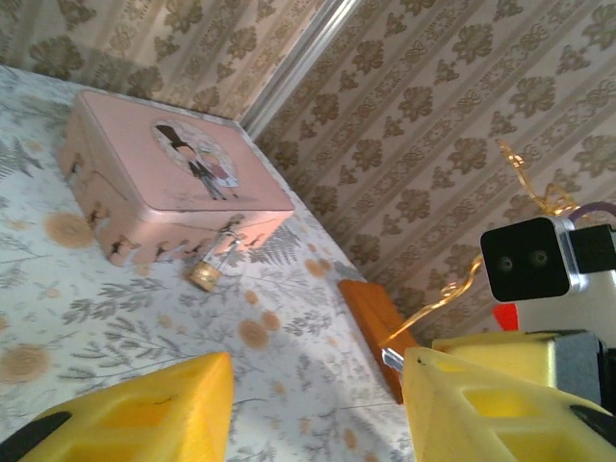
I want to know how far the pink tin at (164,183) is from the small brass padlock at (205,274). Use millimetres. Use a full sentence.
The pink tin and the small brass padlock sit about 113 mm from each other.
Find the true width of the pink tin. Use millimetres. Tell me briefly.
The pink tin is approximately 274 mm in width.
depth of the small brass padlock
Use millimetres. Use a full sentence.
The small brass padlock is at a depth of 425 mm.
